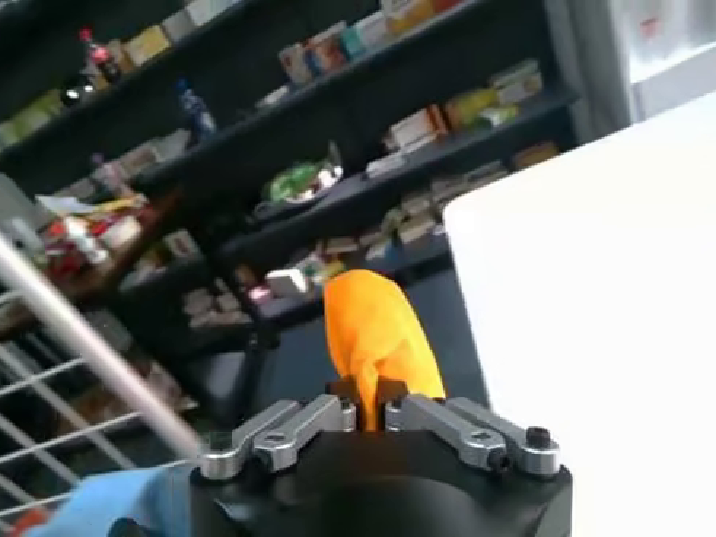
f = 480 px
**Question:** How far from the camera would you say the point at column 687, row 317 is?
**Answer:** 0.34 m

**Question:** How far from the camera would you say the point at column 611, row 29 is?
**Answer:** 1.32 m

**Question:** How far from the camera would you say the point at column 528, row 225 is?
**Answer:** 0.51 m

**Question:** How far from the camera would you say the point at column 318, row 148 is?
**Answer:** 1.84 m

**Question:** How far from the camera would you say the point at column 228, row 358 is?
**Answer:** 1.99 m

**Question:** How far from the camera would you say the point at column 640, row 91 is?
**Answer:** 1.39 m

